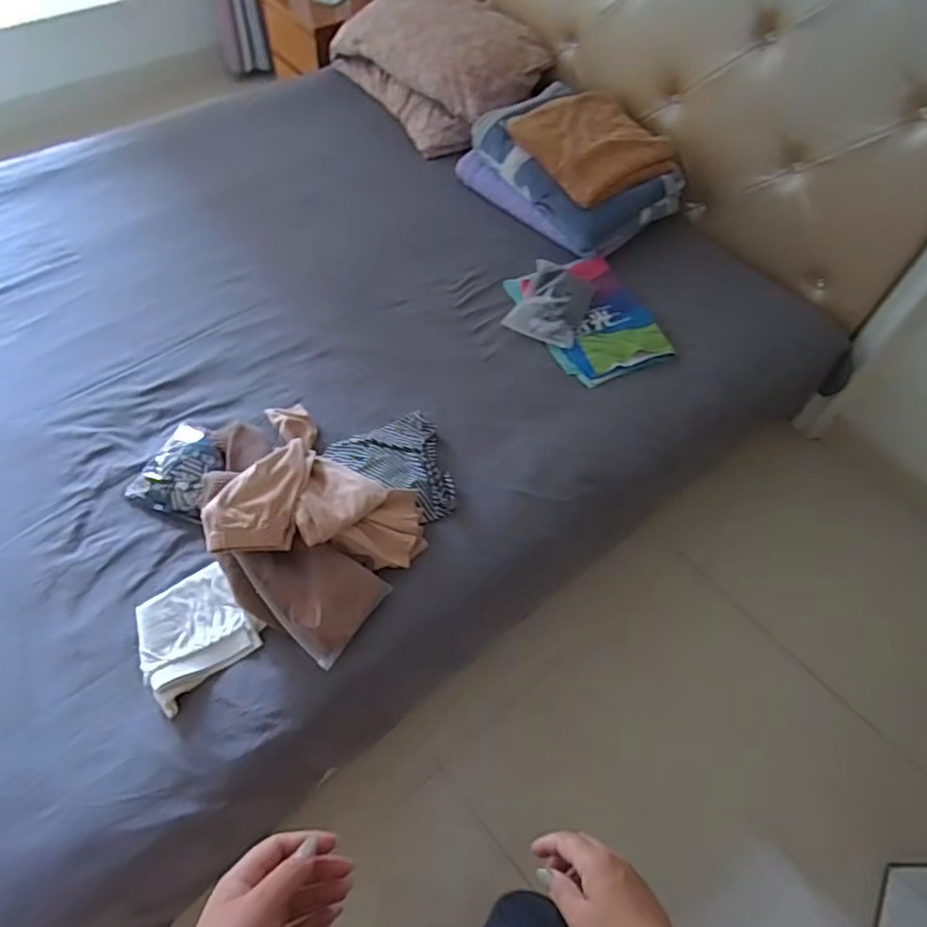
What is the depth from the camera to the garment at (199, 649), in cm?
105.3
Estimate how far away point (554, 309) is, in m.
1.514
